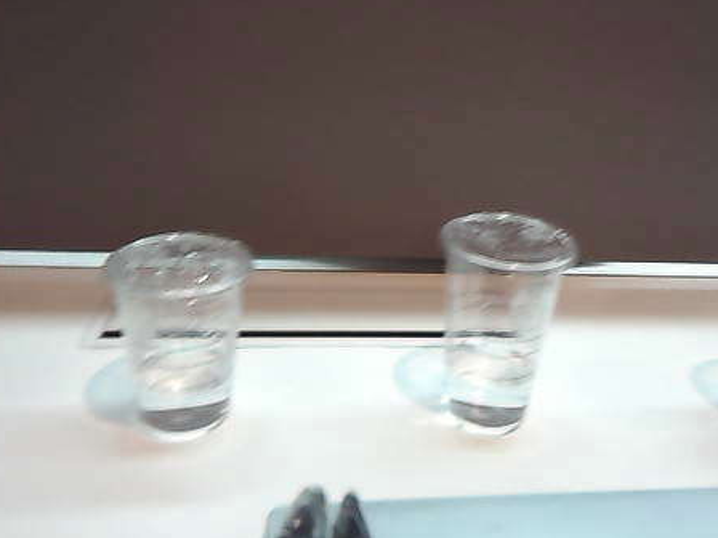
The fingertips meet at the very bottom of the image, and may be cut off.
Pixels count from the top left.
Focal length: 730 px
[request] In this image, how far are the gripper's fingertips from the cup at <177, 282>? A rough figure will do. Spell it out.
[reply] forty centimetres
